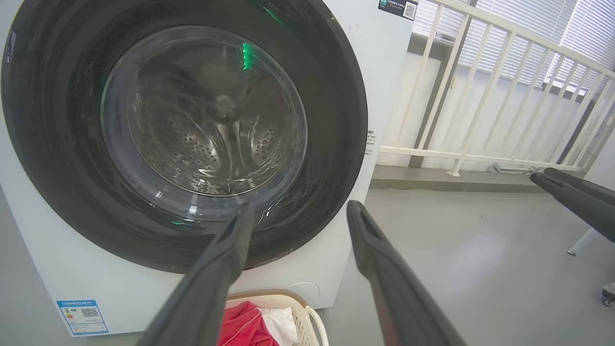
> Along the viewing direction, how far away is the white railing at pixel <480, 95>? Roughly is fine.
roughly 157 centimetres
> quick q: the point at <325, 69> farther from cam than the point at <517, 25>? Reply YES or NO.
NO
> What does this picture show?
A gripper points toward a white front-loading washing machine with a dark round door, with a basket of red and white fabric below it and a white railing by the windows to the right.
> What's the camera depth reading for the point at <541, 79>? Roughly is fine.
roughly 159 centimetres
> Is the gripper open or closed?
The gripper is open.
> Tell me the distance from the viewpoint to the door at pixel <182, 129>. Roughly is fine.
roughly 38 centimetres
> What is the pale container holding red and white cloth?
It is a laundry basket.
